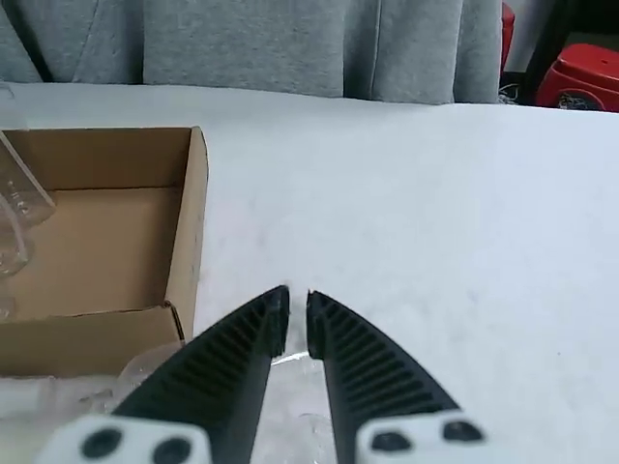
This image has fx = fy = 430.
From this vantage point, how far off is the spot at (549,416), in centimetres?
23.4 cm
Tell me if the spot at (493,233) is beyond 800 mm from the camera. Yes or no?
no
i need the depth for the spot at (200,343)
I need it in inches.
4.2 in
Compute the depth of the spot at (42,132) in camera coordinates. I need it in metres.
0.292 m
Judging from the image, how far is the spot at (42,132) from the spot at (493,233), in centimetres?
33.4 cm
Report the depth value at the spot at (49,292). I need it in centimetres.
27.3 cm
